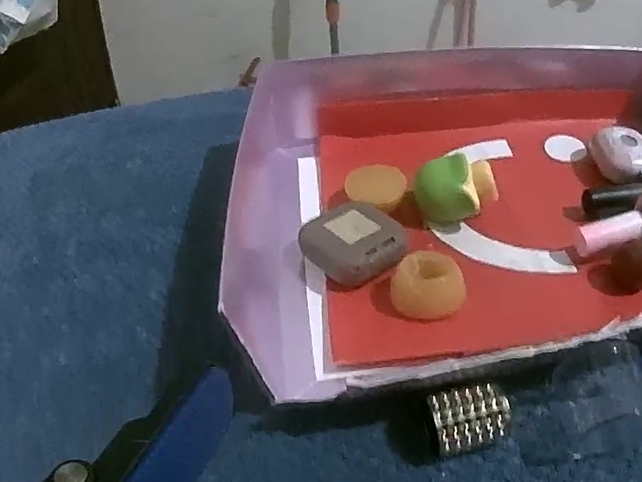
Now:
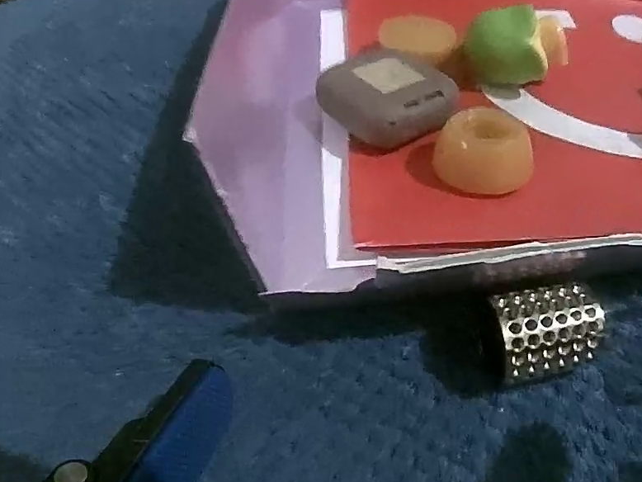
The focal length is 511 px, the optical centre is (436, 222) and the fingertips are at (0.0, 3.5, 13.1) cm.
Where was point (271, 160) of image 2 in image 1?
[268, 298]
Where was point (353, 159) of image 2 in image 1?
[330, 296]
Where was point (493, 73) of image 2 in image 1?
[436, 215]
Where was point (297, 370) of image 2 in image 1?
[299, 454]
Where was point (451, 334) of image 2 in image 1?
[405, 422]
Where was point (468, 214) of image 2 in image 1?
[416, 335]
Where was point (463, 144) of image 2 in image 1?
[410, 282]
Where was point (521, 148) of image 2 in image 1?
[454, 282]
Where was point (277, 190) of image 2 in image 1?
[275, 323]
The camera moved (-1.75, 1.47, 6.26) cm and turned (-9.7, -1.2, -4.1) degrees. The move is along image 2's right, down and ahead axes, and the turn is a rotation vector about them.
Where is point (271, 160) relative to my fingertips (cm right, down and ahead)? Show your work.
In image 1: (268, 298)
Lens distortion: too large to triangulate
Depth: about 16.7 cm
Right of the camera: about -5.7 cm
Down from the camera: about -2.1 cm
Offset = (right, down, depth) - fingertips = (-5.7, -2.1, 16.7) - (0.0, 3.5, 13.1) = (-5.7, -5.6, 3.6) cm
Between the fingers? no
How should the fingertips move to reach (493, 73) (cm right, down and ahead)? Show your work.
In image 1: (436, 215)
Lens distortion: too large to triangulate
Depth: about 22.6 cm
Right of the camera: about 2.6 cm
Down from the camera: about -6.8 cm
Offset = (right, down, depth) - fingertips = (2.6, -6.8, 22.6) - (0.0, 3.5, 13.1) = (2.6, -10.3, 9.5) cm
Between the fingers? no
